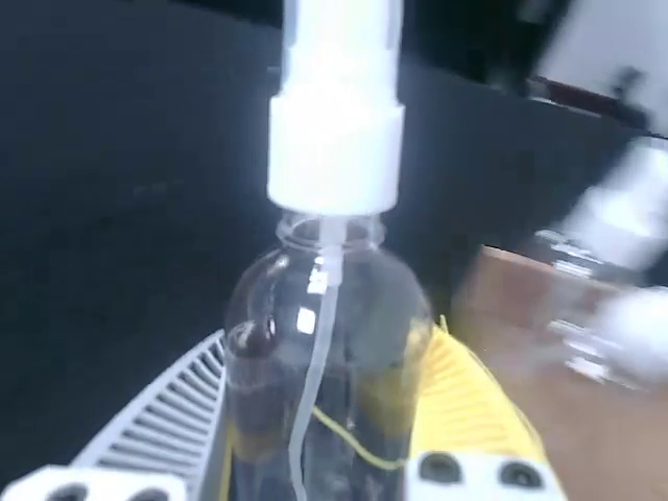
the depth at the spot at <504, 485>?
Answer: 7.4 centimetres
Compute the depth of the bottle @ <327, 344> in camera coordinates.
Answer: 8.8 centimetres
Compute the depth difference, the spot at <415, 102> minus the spot at <493, 348>.
Answer: 14.2 centimetres
